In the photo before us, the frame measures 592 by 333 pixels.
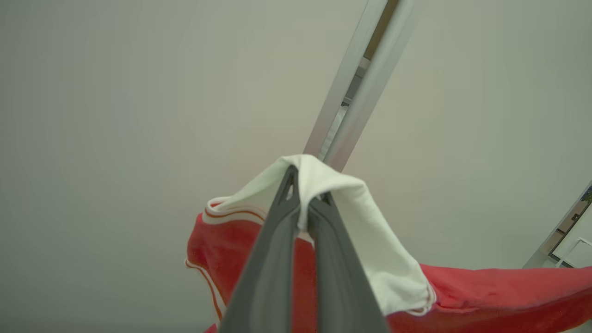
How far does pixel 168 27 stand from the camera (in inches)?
10.72

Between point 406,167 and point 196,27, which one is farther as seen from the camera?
point 406,167

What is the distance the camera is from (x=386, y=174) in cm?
43.5

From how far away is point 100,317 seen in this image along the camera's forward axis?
400mm

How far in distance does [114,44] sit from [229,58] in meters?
0.135

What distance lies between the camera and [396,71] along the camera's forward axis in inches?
14.47

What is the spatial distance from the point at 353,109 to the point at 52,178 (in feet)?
1.492

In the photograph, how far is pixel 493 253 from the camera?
64.4 centimetres

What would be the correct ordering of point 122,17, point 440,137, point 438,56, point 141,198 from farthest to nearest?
point 440,137 > point 438,56 > point 141,198 > point 122,17

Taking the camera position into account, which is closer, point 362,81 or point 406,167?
point 362,81

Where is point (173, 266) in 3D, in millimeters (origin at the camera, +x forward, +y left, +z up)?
(396, 219, -192)

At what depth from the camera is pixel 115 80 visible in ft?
0.909

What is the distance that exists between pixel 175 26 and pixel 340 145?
0.292 meters

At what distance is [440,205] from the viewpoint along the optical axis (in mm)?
506

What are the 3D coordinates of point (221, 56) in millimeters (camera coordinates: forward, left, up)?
(299, 99, 138)

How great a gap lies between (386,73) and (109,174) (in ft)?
1.469

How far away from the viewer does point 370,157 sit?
41.1 centimetres

